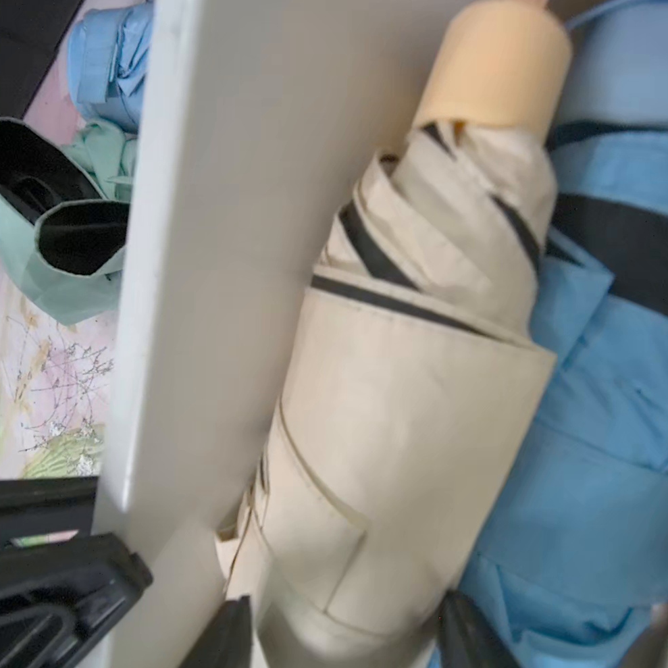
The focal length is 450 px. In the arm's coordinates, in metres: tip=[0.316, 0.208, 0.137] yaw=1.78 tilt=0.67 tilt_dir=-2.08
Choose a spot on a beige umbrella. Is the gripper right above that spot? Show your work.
Beige umbrella: pixel (417, 368)
Going straight down, the gripper lands at: (344, 623)
Offset right in the picture ≈ 0.017 m
Offset up in the picture ≈ 0.051 m
Picture right, in the arm's axes = (cos(yaw), sin(yaw)) = (cos(1.78), sin(1.78)) = (-0.208, 0.978)
Picture up, in the arm's axes = (-sin(yaw), cos(yaw)) = (-0.978, -0.208)
Move = offset right · picture right + offset up · picture up = 0.017 · (-0.208, 0.978) + 0.051 · (-0.978, -0.208) = (-0.053, 0.006) m
New position = tip + move = (0.316, 0.208) + (-0.053, 0.006) = (0.263, 0.214) m
Length of the move = √((-0.053)² + 0.006²) = 0.053 m
Lined up (within 0.02 m)? 0.053 ≥ 0.02, so no
